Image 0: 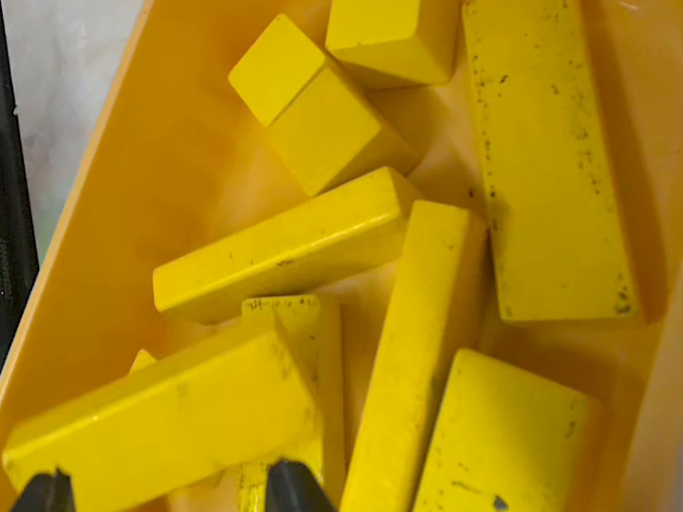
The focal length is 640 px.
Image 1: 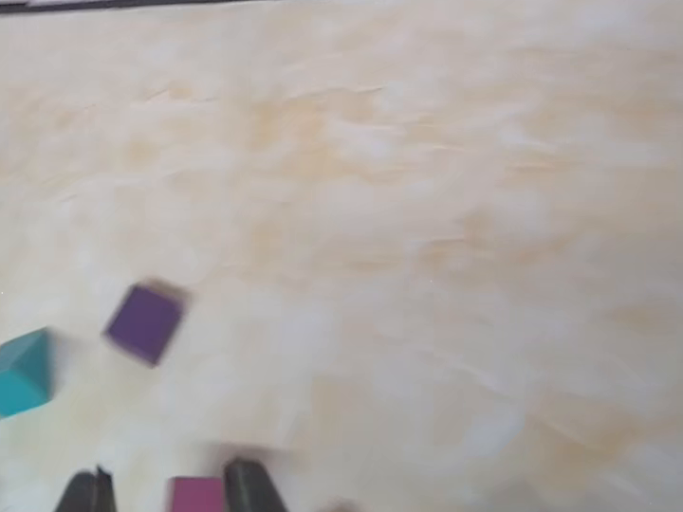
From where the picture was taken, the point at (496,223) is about 0.35 metres away.
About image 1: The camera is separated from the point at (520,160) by 0.37 metres.
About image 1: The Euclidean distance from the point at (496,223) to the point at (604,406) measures 0.09 metres.
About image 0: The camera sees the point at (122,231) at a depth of 0.21 metres.
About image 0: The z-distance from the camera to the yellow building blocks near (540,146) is 0.19 metres.
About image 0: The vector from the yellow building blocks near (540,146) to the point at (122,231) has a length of 0.13 metres.
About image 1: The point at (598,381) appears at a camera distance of 0.31 metres.
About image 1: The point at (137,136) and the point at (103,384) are 0.16 metres apart.
